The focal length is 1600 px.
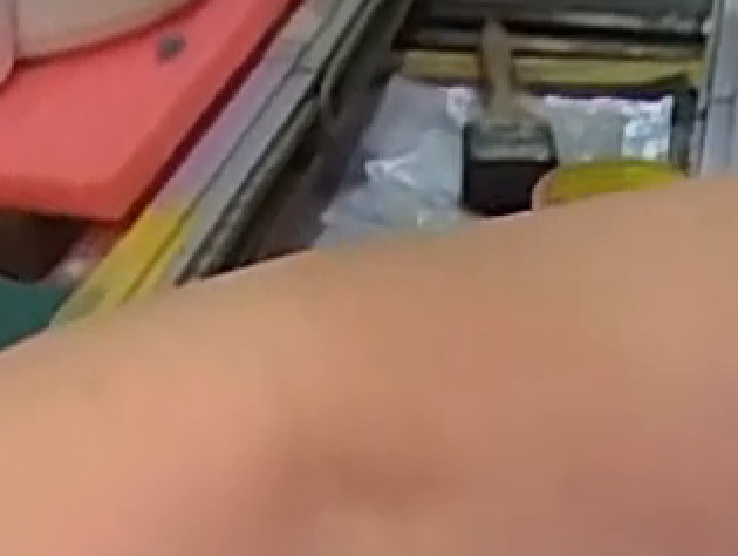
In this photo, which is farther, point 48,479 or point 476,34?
point 476,34

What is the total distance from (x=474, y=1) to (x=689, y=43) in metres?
0.119

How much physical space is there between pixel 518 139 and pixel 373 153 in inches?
2.81

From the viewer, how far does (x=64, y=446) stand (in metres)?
0.307

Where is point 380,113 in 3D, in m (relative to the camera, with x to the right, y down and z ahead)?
(0.005, -0.084, 0.839)

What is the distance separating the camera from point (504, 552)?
0.306 metres

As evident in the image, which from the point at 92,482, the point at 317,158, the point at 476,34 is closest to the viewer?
the point at 92,482

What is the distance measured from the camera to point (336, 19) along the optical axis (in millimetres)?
770

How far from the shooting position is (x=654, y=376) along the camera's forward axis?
29.2 cm

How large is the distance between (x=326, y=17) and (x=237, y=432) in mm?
488

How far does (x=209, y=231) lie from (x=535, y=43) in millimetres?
334

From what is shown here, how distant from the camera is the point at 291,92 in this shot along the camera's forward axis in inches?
27.74

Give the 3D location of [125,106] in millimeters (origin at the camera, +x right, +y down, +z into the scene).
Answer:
(-102, -72, 670)

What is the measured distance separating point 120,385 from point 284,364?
0.109 feet

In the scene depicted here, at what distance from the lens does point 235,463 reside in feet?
0.990

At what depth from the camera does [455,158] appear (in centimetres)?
82.3

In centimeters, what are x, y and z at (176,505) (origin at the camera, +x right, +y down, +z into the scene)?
(-3.7, 4.4, 30.4)

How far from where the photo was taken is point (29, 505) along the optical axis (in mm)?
303

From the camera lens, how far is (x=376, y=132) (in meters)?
0.828

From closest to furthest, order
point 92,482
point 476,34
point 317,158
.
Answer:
point 92,482 < point 317,158 < point 476,34

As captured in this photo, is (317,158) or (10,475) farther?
(317,158)

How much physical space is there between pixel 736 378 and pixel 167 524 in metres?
0.108
